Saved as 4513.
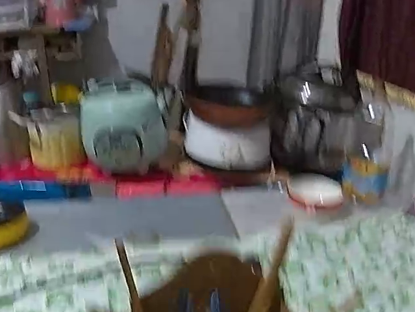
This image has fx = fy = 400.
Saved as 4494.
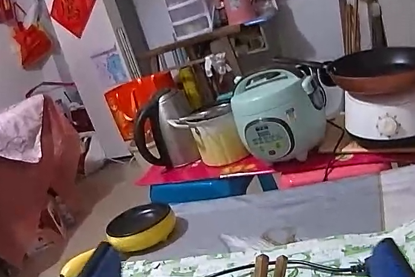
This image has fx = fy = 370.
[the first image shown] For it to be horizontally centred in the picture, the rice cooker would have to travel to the right.
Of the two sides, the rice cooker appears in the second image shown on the right.
